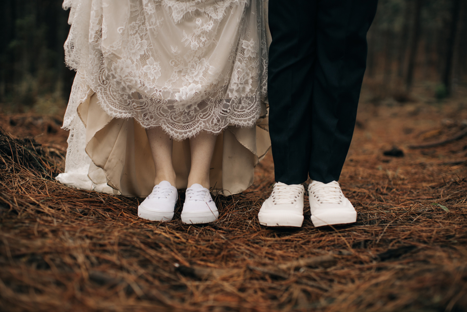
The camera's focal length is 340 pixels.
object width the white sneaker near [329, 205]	10.5 centimeters
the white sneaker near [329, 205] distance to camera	78.9 centimeters
